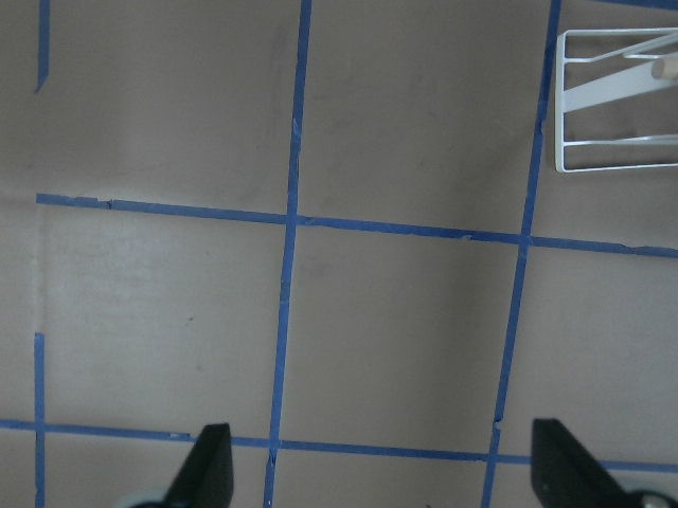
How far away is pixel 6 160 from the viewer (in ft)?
1.559

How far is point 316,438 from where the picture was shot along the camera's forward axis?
527 millimetres

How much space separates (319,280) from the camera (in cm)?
50.3

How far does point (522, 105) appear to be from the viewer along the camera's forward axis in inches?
19.07

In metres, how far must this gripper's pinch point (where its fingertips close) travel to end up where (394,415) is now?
0.386

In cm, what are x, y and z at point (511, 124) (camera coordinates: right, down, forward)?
(16.8, -12.8, 48.7)

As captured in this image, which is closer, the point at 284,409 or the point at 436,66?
the point at 436,66

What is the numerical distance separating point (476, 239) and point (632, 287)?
0.575 ft

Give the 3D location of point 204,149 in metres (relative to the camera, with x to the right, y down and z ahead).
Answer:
(-0.133, -0.102, 0.480)

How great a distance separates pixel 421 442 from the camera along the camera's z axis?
531 millimetres

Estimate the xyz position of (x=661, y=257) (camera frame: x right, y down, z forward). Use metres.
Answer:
(0.333, 0.004, 0.510)

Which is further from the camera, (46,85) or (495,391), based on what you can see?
(495,391)

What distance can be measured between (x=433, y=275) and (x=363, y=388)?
0.461 feet

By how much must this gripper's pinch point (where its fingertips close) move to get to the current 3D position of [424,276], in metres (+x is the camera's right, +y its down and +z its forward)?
(0.073, -0.034, 0.346)

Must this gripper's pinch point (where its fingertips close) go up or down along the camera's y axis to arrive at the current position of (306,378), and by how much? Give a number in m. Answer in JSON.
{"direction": "down", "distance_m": 0.073}

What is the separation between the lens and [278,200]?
1.607ft

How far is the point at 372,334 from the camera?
1.683 ft

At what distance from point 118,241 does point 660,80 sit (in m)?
0.485

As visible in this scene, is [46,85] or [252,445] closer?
[46,85]

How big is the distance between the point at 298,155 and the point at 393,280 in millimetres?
159

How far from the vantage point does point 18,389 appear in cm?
50.8

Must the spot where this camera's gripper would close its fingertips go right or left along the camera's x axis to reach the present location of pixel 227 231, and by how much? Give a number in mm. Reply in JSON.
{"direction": "left", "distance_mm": 126}

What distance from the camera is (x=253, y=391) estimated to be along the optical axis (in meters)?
0.517

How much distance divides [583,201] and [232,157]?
35.5 cm

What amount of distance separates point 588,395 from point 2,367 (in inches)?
24.26
